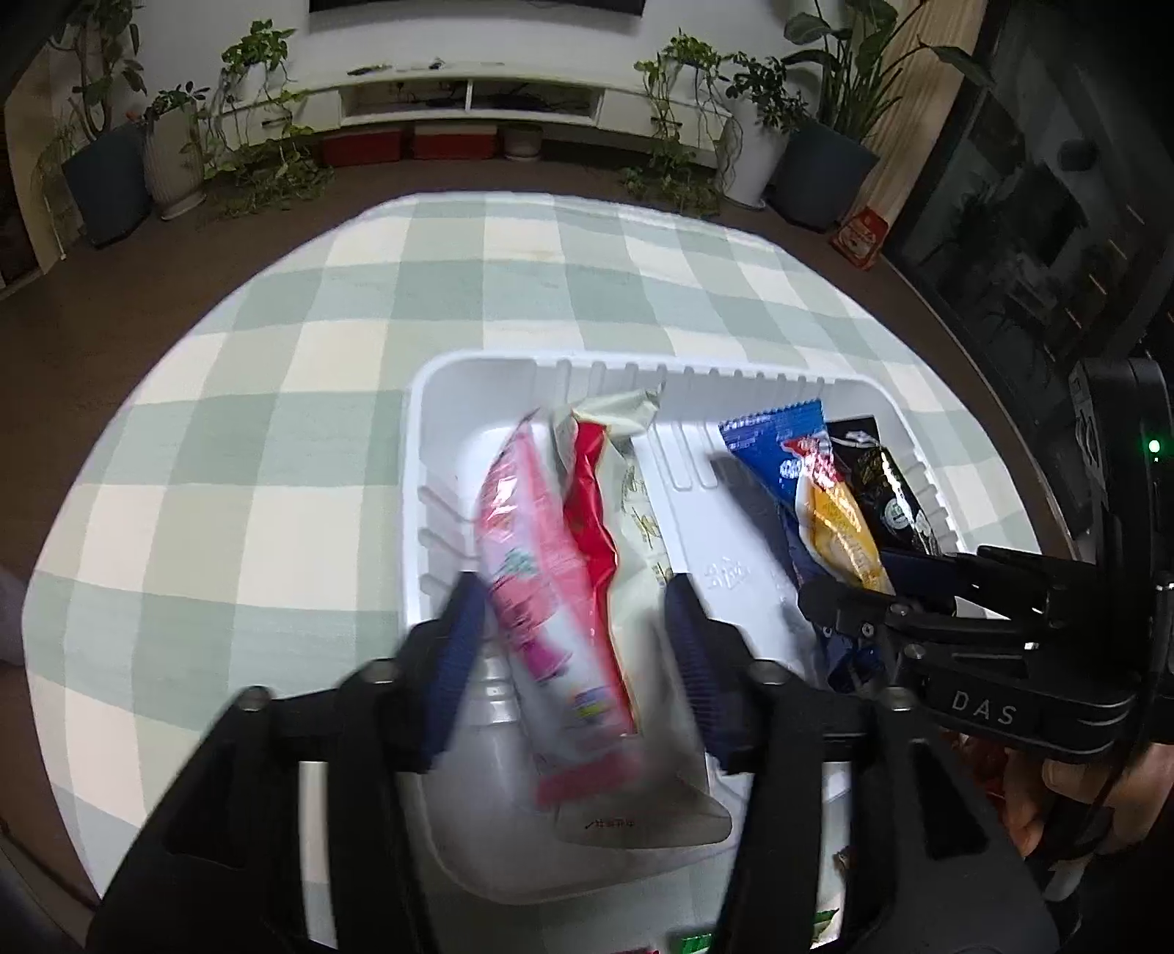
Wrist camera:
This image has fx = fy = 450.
Using pixel coordinates with the origin at the top-left corner, does the black packet at (890,508) have a smaller x value than the pink packet at (577,717)?

no

Suppose the black packet at (890,508) and the pink packet at (577,717) were aligned directly in front of the lens, one behind the other. Which would hide the other, the black packet at (890,508) or the pink packet at (577,717)?

the pink packet

If the image is split into two equal columns numbered 0 and 1 from the right, which holds the black packet at (890,508), column 1 or column 0?

column 0

